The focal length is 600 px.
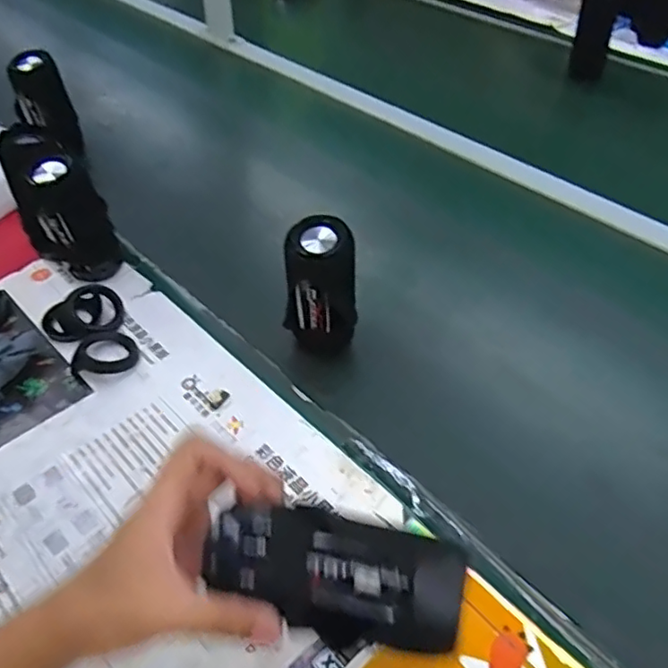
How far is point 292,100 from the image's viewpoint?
1.276 meters

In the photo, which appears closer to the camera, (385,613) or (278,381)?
(385,613)

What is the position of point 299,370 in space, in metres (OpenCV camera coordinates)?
(-0.039, 0.041, 0.674)

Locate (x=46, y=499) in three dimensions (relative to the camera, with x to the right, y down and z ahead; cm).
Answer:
(-24.6, 14.1, 51.2)

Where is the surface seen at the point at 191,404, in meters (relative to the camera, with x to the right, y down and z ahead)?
(-0.139, 0.068, 0.585)

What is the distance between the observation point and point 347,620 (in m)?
0.316

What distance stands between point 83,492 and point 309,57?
1565 millimetres

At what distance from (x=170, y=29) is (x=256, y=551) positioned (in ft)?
4.914

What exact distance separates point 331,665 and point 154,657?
0.126 metres

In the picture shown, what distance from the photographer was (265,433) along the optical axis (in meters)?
0.558

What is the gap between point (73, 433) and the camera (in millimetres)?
557

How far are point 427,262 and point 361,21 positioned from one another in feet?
3.341

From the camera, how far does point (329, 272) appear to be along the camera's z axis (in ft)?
1.836

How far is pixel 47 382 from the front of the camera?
61.0cm

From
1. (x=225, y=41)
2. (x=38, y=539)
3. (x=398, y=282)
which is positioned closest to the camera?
(x=38, y=539)

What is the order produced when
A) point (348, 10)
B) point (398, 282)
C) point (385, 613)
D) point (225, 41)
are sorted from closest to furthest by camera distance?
point (385, 613) < point (398, 282) < point (225, 41) < point (348, 10)

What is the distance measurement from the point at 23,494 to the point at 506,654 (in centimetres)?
40.8

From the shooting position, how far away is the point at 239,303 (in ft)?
4.476

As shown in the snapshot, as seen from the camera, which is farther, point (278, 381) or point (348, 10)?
point (348, 10)

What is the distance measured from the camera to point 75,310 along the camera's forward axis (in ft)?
2.165

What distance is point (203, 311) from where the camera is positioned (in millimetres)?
668

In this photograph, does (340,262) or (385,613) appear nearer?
(385,613)

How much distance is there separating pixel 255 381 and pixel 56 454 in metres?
0.190
